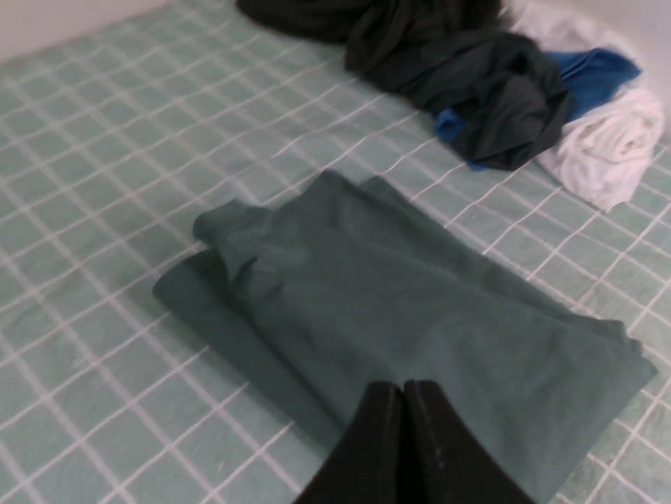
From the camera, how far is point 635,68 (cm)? 65.6 centimetres.
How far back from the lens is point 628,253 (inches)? 23.1 inches.
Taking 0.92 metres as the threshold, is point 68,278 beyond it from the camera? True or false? False.
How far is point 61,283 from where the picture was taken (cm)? 54.8 centimetres.
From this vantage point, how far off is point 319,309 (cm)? 46.9 centimetres.
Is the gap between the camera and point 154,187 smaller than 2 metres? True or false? True.
